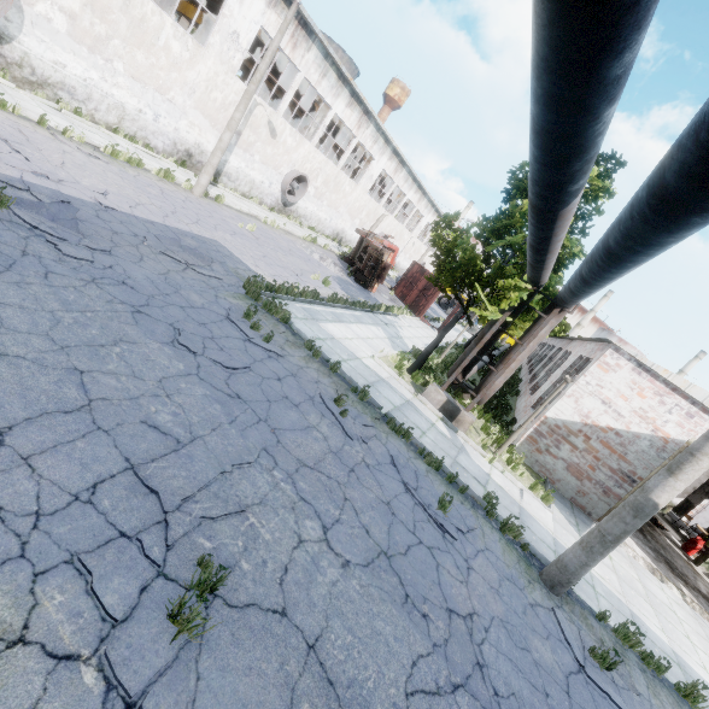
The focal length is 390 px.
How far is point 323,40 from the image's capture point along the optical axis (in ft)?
69.3

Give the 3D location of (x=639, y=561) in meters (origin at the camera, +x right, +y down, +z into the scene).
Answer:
(9.13, 6.60, 12.67)

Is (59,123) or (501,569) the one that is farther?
(59,123)

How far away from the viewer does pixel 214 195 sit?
18702 millimetres

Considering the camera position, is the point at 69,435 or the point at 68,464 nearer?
the point at 68,464

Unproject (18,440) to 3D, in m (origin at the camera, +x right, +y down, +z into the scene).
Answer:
(-3.22, 0.82, 3.70)

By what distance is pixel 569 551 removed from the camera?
761 centimetres

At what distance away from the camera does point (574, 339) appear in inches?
888

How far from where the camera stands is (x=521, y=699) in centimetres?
498

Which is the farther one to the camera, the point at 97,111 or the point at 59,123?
the point at 97,111

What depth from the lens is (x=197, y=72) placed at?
17.9 meters

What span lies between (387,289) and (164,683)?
29990mm

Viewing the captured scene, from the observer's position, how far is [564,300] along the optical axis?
32.4 ft

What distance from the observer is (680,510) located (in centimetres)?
2598

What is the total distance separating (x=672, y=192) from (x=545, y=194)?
1.63m

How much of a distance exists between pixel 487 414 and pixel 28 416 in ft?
47.4

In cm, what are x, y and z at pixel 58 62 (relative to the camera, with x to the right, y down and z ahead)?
(-1114, -1103, 1406)

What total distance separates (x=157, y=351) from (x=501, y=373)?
31.4ft

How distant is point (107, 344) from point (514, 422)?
16.4 m

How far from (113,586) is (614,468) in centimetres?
1450

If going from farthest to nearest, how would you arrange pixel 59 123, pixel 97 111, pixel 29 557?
1. pixel 97 111
2. pixel 59 123
3. pixel 29 557

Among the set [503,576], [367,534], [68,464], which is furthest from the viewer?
[503,576]

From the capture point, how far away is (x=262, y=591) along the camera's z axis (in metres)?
4.01
